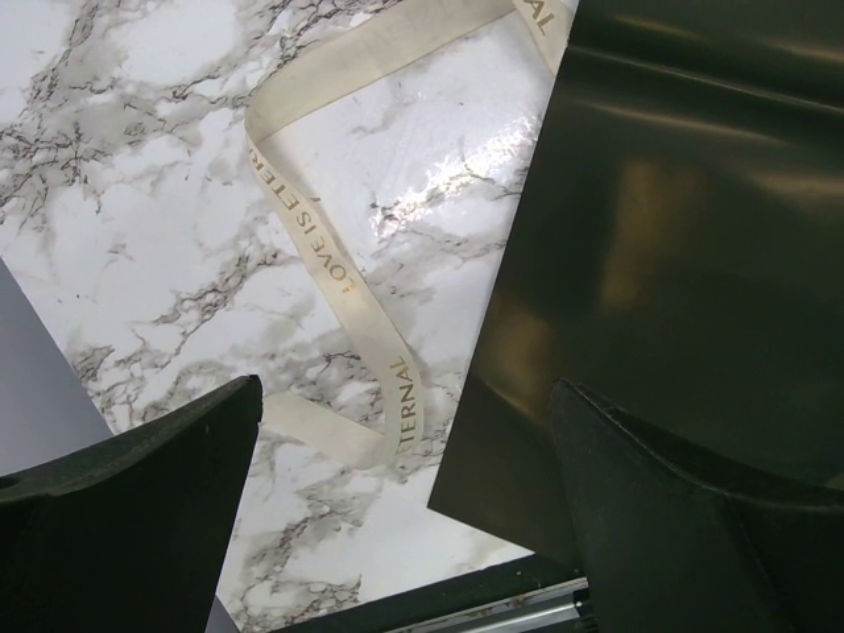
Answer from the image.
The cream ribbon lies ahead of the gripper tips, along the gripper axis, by 0.18 meters.
